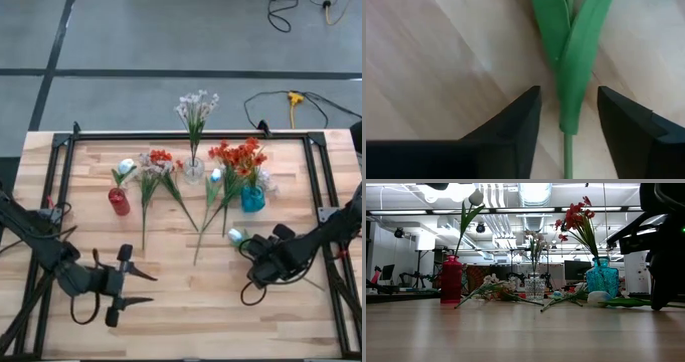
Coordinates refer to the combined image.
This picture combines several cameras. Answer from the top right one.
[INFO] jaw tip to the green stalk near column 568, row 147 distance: 3 centimetres
